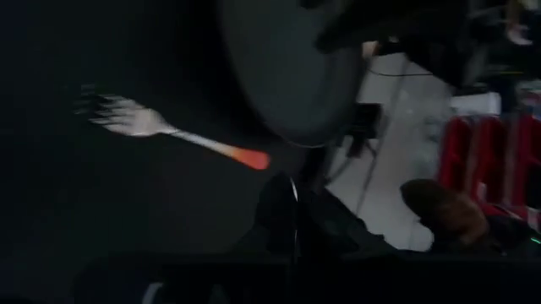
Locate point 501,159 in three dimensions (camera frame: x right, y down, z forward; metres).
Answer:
(2.302, 0.043, 2.717)

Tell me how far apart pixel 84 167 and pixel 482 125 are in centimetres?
361.5

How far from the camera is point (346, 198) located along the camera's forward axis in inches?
80.85

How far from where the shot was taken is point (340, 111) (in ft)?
1.159

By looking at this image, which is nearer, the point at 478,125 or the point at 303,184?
the point at 303,184

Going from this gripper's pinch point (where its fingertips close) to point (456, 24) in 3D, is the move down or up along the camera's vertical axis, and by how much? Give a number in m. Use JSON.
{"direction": "up", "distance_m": 0.094}

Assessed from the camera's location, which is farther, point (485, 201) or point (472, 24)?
point (485, 201)

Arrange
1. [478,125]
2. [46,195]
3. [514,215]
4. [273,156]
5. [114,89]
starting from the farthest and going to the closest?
[478,125], [514,215], [273,156], [114,89], [46,195]

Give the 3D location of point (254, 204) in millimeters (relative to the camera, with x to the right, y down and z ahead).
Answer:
(-18, 52, 286)

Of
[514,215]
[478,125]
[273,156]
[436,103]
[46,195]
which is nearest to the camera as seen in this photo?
[46,195]

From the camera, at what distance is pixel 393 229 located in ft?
9.110

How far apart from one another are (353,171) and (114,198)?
2070 millimetres

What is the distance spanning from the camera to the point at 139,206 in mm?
199

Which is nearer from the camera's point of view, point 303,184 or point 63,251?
point 63,251

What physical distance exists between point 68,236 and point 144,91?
0.106 metres

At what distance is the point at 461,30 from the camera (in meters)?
0.169

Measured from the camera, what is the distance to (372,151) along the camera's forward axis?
92.33 inches

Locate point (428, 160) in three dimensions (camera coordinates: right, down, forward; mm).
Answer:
(1914, 62, 3345)

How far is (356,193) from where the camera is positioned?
2.166 meters

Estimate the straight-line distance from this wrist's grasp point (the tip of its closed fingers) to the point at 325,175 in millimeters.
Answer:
272

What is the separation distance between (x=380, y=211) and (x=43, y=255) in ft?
8.739

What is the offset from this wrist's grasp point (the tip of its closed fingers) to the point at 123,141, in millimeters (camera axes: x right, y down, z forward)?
(-113, -28, 78)

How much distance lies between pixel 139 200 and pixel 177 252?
5.7 centimetres

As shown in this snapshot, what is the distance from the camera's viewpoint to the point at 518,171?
2.507 meters

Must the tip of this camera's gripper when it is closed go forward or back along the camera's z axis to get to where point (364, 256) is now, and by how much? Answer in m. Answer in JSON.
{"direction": "back", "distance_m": 0.053}

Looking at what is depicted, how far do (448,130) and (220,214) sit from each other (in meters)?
3.559

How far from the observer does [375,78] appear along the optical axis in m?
2.307
